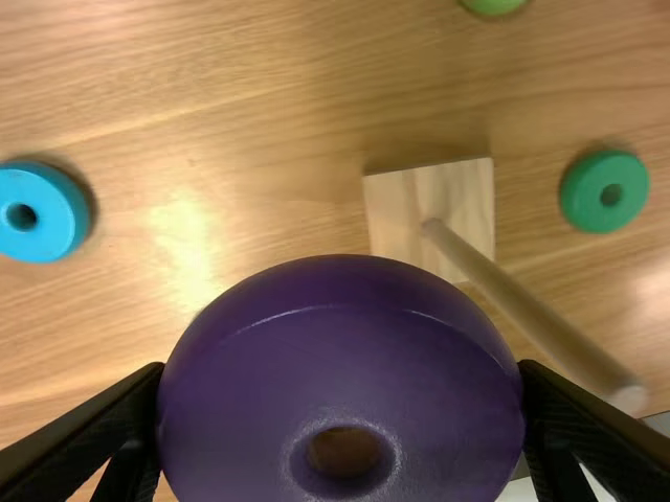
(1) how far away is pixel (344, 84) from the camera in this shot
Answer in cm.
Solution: 25.1 centimetres.
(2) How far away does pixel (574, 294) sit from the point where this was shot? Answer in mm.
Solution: 321 millimetres.
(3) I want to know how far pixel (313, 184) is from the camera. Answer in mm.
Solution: 270 millimetres.
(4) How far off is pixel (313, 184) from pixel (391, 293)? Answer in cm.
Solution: 20.6 centimetres.
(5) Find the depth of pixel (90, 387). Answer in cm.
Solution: 30.3 centimetres.
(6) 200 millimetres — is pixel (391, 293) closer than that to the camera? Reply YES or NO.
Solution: YES.
